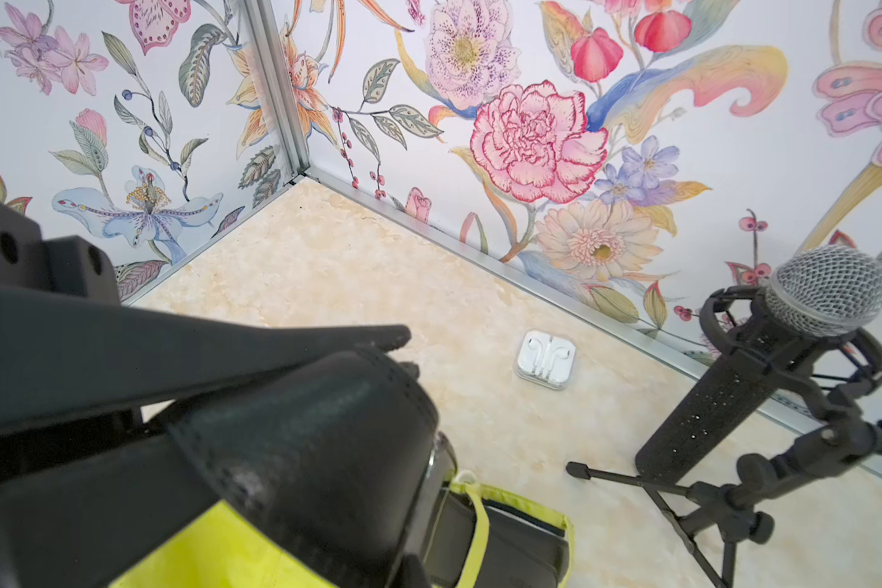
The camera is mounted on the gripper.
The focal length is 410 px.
(1) Align with the microphone at (824, 294): left or right?
Solution: The side of the gripper that the microphone at (824, 294) is on is the right.
(2) What's the forward offset of the microphone at (824, 294) from the fingertips along the tool axis? Roughly is fine.
Solution: In the gripper's forward direction, the gap from the tips to the microphone at (824, 294) measures 166 mm.
